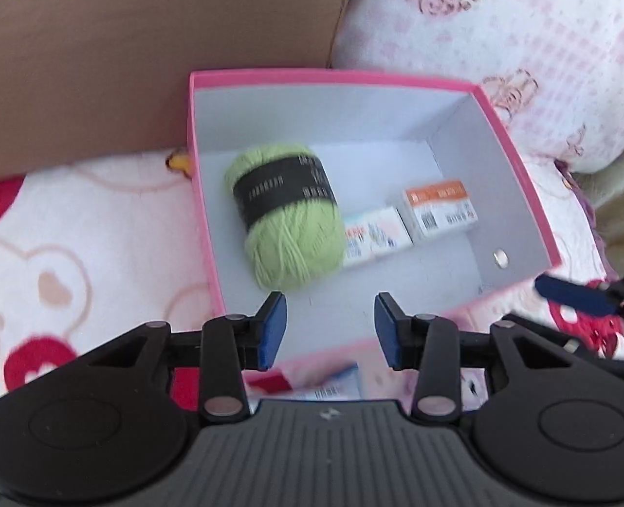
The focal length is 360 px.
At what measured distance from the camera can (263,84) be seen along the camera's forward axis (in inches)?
10.11

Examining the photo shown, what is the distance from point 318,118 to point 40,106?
248 mm

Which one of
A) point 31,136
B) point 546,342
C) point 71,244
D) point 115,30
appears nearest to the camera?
point 546,342

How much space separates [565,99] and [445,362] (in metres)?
0.478

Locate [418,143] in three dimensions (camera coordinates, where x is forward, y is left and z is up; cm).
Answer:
(41.0, -12.8, 13.1)

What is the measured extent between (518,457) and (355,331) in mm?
275

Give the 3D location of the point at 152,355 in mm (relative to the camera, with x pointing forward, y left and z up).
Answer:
(81, 39, -26)

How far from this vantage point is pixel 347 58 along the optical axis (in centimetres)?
31.1

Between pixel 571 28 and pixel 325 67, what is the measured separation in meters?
0.288

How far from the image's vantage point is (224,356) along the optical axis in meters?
0.084

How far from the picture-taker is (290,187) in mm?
259

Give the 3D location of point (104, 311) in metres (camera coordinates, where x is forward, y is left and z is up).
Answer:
(0.258, 0.168, -0.050)

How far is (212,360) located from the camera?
0.081 m

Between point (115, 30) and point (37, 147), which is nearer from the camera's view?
point (115, 30)

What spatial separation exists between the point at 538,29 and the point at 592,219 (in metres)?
0.359

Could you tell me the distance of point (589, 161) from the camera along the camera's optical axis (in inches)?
19.49

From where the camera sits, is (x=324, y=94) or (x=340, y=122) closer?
(x=324, y=94)

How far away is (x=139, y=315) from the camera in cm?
26.6

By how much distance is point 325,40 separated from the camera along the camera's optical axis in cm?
26.0

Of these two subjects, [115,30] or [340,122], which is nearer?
[115,30]

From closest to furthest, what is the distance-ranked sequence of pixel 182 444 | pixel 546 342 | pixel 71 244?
pixel 182 444 → pixel 546 342 → pixel 71 244

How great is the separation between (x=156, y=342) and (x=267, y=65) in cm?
23.7

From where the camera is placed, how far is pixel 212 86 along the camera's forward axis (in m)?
0.242
